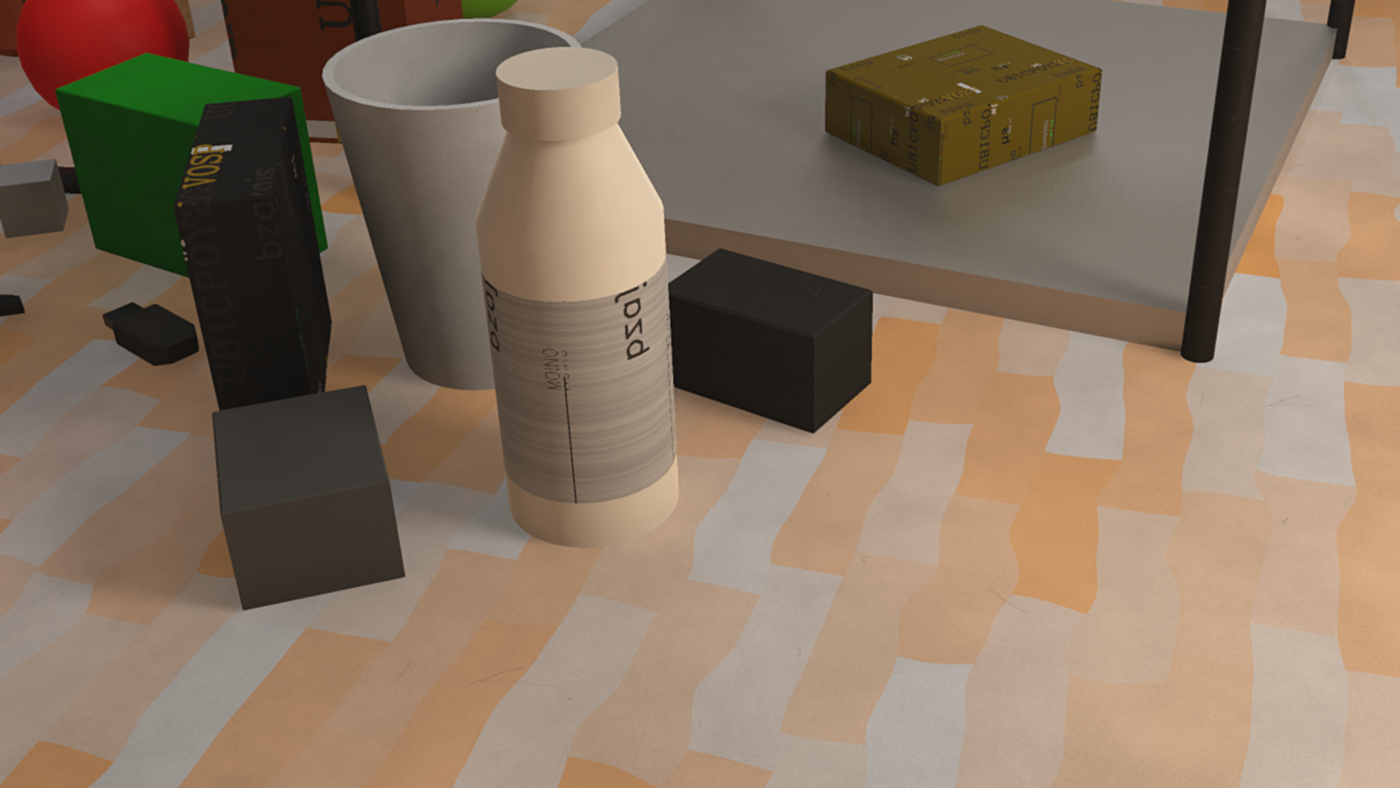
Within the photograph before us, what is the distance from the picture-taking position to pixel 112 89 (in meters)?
0.58

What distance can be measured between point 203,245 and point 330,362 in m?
0.09

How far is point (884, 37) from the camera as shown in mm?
748

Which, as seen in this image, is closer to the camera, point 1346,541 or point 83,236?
point 1346,541

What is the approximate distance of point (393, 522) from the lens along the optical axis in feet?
1.41

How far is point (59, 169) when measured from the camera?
66.2 cm

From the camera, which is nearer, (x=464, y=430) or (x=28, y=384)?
(x=464, y=430)

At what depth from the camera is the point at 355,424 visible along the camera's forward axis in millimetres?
447

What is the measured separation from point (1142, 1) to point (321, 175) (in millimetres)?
421

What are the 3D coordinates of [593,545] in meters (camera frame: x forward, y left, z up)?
(0.448, 0.029, -0.042)

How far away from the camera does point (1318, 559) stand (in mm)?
432

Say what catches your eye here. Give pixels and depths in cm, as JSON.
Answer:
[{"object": "block", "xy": [770, 338], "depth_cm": 48.4}, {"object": "box", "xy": [254, 254], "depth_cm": 46.3}]

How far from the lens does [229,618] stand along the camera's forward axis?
0.43 m

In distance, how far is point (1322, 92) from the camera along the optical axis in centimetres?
70.9

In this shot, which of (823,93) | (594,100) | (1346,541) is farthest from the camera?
(823,93)

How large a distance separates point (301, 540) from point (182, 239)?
0.319ft

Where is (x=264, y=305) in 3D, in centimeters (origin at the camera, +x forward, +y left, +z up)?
(47.1, 12.6, 2.6)

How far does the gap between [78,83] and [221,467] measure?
23.0cm
